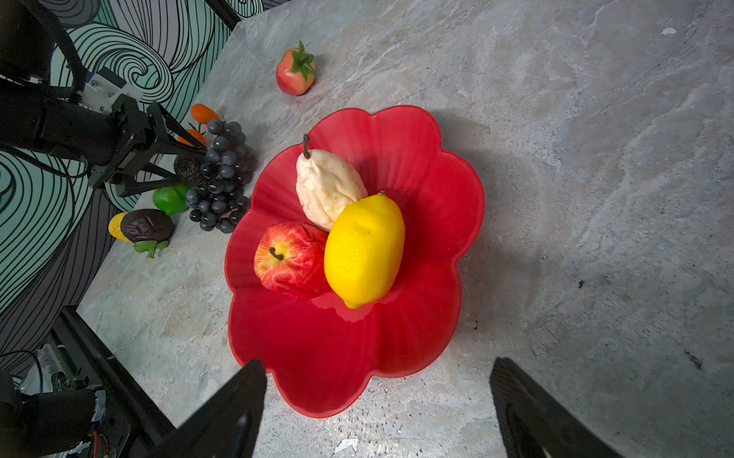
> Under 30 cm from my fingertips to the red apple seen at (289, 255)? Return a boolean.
True
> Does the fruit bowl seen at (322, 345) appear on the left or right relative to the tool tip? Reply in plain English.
My answer: left.
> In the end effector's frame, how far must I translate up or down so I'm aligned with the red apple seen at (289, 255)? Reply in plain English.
The gripper's vertical error to the red apple seen at (289, 255), expressed in its own frame, is 3.1 cm down.
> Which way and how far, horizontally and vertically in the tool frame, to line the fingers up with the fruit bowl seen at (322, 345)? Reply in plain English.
The gripper should go 4.6 cm left and 10.0 cm down.
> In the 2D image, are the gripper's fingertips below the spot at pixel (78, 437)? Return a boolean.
False.
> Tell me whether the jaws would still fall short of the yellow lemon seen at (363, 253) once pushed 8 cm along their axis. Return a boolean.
True
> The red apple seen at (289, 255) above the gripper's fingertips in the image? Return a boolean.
True.
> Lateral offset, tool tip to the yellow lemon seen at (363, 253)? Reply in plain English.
Something like 0.9 cm left.
